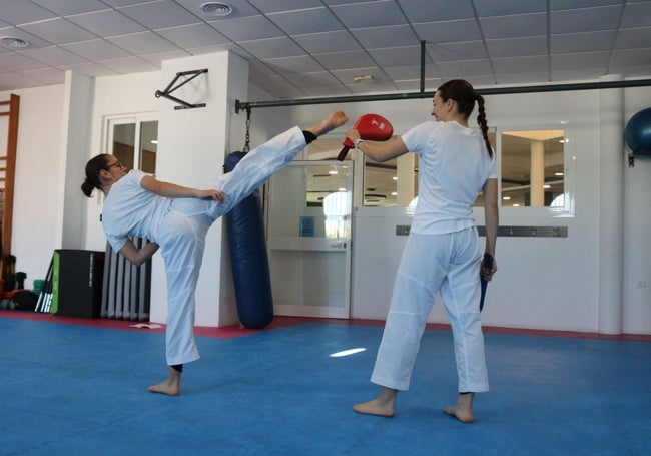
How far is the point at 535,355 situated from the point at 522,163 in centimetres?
290

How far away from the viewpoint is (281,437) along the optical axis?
7.64 feet

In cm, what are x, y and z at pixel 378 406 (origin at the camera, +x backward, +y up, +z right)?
(-268, -84, 25)

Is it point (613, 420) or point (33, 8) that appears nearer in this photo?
point (613, 420)

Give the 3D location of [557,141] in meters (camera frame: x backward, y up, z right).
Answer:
(-6.66, 1.00, 2.70)

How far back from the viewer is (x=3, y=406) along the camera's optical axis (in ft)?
8.95

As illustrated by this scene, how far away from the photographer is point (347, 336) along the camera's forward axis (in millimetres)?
5504

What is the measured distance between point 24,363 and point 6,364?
10 cm

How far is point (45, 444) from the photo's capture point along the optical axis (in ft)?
7.22

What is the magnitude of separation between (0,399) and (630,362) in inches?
166

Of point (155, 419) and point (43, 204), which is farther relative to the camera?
point (43, 204)

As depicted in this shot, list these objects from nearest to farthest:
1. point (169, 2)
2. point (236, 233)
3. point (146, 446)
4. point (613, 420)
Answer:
point (146, 446) → point (613, 420) → point (169, 2) → point (236, 233)

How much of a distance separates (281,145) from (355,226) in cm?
437

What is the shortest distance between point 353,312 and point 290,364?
3.32 m

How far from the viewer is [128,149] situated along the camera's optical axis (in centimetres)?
729

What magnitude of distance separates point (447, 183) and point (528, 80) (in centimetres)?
479

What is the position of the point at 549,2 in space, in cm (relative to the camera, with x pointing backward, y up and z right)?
(-472, 186, 185)

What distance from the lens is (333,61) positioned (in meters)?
6.30

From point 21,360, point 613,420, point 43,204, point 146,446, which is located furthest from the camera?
point 43,204

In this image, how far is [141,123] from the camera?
7.16 meters

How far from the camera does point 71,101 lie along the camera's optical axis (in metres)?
7.02

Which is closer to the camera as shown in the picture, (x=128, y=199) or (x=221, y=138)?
(x=128, y=199)

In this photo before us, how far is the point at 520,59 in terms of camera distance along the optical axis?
608 cm
